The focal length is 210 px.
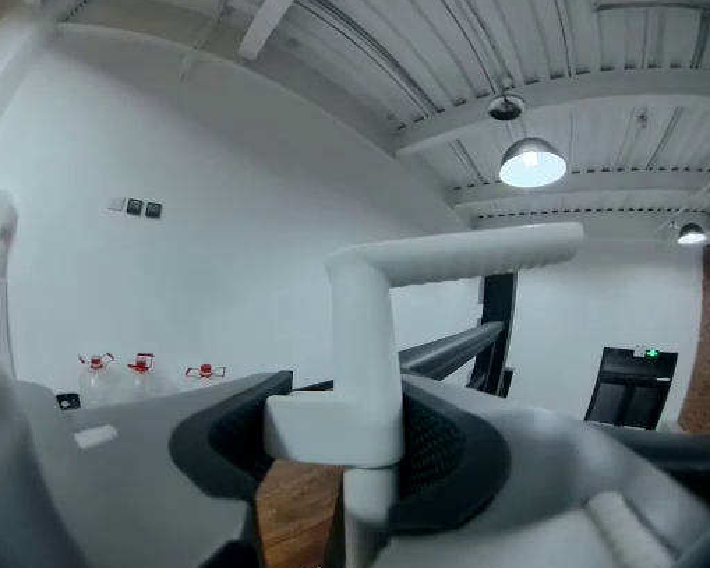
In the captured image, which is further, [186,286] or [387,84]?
[387,84]

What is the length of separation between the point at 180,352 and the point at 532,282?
5825 millimetres

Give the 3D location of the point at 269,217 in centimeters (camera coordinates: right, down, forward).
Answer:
(-62.6, -49.2, 143.0)

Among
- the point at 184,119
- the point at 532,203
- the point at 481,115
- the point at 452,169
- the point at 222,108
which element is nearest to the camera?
the point at 184,119

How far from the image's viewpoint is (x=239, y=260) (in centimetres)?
131.9

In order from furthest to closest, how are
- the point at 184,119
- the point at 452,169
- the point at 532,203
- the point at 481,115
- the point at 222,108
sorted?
the point at 532,203
the point at 452,169
the point at 481,115
the point at 222,108
the point at 184,119

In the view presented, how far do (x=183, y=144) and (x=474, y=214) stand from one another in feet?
18.334

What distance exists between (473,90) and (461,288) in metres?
3.721

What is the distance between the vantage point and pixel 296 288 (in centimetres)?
166.1

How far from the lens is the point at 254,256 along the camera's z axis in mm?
1392

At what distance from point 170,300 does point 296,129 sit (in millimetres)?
1601

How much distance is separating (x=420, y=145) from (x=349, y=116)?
881 millimetres

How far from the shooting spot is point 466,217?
4234mm

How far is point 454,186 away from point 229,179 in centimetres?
376.0

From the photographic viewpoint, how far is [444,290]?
372.5cm

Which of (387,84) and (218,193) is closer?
(218,193)

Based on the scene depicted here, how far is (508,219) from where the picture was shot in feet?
14.292

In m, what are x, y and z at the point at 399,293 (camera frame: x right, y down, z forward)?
(0.572, 0.127, 2.684)

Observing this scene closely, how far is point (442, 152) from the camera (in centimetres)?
258.7

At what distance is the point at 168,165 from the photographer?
90.1 cm

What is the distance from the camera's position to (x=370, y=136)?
6.596 feet

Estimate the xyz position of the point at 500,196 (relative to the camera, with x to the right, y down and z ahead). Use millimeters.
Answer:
(2502, -1454, 3064)

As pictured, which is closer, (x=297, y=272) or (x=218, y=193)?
(x=218, y=193)
